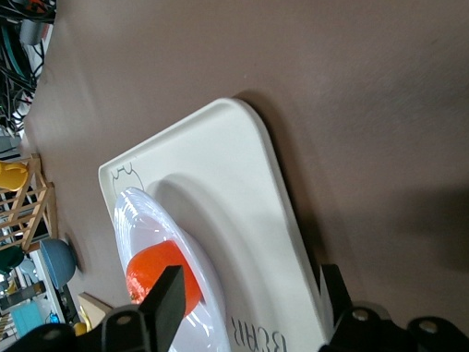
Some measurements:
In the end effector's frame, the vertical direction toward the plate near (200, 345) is down.
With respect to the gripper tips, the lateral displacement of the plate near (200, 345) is 6.5 cm left.
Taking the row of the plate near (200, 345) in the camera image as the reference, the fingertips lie above it.
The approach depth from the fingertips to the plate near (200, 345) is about 18.6 cm.
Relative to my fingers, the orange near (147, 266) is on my left.
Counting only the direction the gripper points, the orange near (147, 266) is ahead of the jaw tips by 14.7 cm.
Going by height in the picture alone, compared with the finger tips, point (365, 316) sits lower.
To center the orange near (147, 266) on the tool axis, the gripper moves 10.2 cm left and 6.3 cm down.
